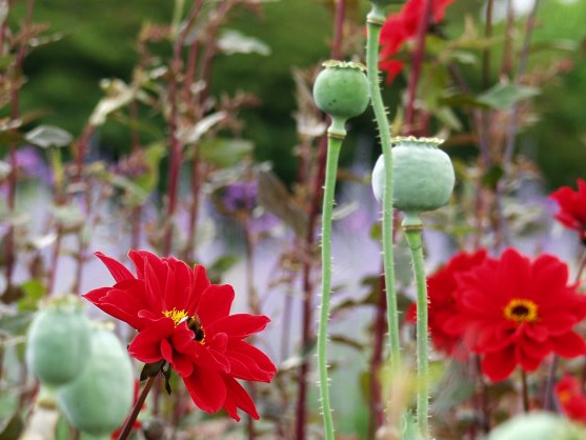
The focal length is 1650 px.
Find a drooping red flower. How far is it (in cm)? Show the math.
Position in the image: (188, 328)
Endpoints: (96, 253), (258, 415)
Apparent size = √((258 − 96)² + (415 − 253)²) = 229 px
True size ≈ 11.5 cm
Depth = focal length × true size ÷ apparent size = 1650 × 11.5 ÷ 229 = 82.9 cm
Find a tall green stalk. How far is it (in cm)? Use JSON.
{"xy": [325, 344], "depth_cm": 74.7}
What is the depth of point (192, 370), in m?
0.805
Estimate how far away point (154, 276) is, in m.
0.816
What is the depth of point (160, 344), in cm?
80.0
